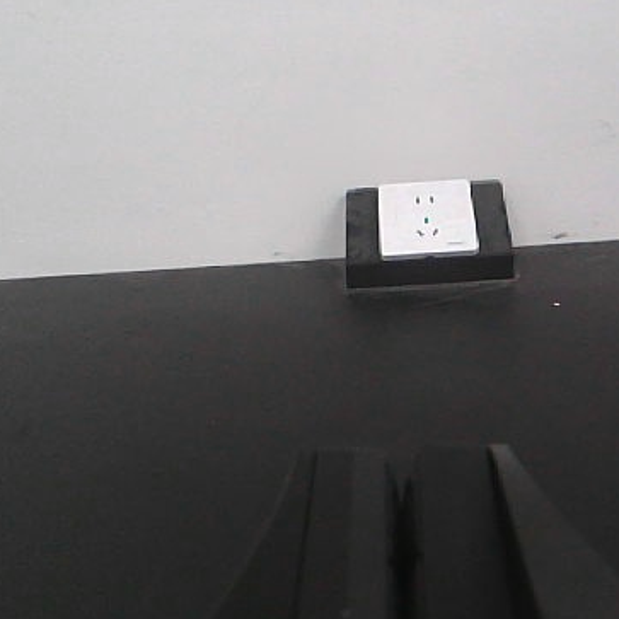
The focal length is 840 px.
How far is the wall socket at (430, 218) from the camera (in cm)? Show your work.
Physical span ≈ 8.4 cm
Endpoints: (379, 222), (475, 216)
Span in the image = √((475 − 379)² + (222 − 216)²) = 96 px
Depth = focal length × physical span / span in the image = 840 × 8.4 / 96 = 73.5 cm
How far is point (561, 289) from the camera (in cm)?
67.1
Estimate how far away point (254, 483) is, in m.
0.454
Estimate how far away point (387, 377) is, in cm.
55.7
